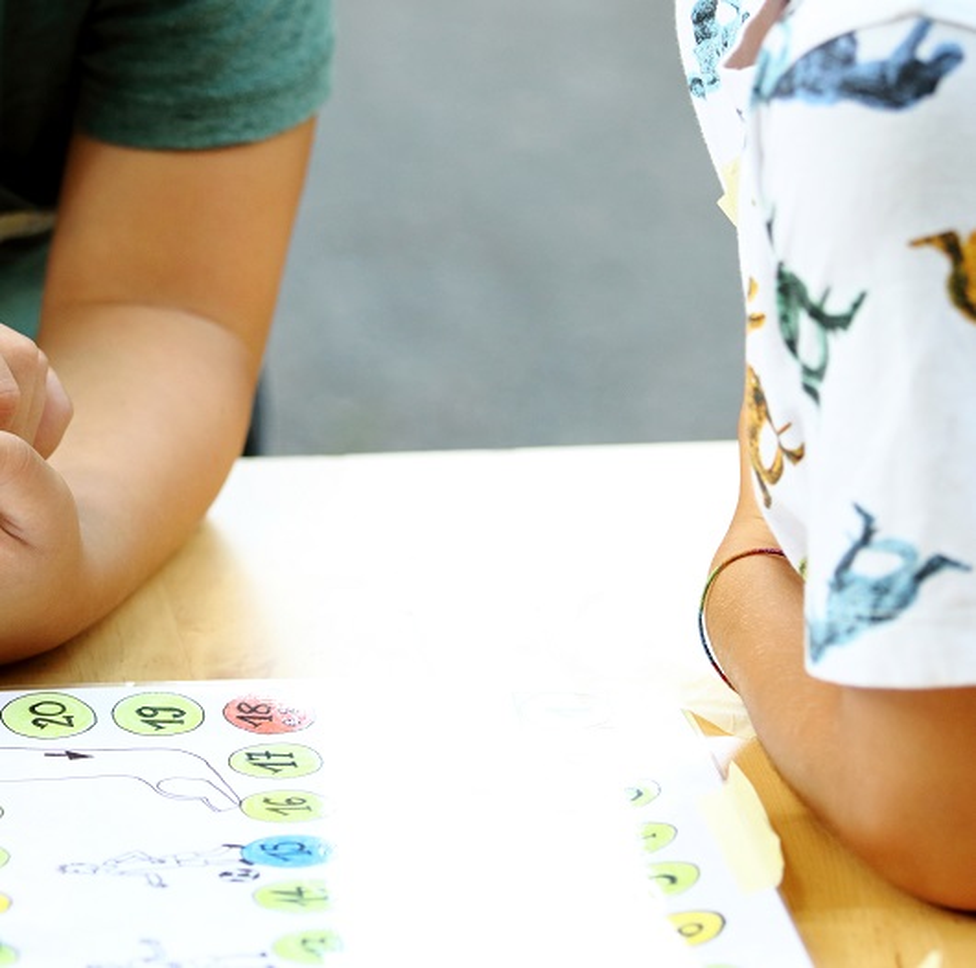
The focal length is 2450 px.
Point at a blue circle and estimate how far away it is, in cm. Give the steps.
Position in the image: (288, 851)
Edges: (242, 852), (330, 851)
Size in pixels = sqrt((330 - 242)^2 + (852 - 851)^2) = 88 px
Actual size ≈ 2.9 cm
Depth = focal length * actual size / size in pixels = 2450 * 2.9 / 88 = 80.7 cm
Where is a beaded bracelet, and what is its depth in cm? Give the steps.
Position in the image: (706, 597)
Edges: (711, 667), (748, 549)
Size in pixels = sqrt((748 - 711)^2 + (667 - 549)^2) = 124 px
Actual size ≈ 4.7 cm
Depth = focal length * actual size / size in pixels = 2450 * 4.7 / 124 = 92.9 cm
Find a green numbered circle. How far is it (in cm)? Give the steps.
Position in the image: (157, 714)
Edges: (113, 713), (201, 714)
Size in pixels = sqrt((201 - 113)^2 + (714 - 713)^2) = 88 px
Actual size ≈ 3.1 cm
Depth = focal length * actual size / size in pixels = 2450 * 3.1 / 88 = 86.3 cm
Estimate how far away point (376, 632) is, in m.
0.976
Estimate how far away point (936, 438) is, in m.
0.732
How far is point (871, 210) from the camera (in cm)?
73.3
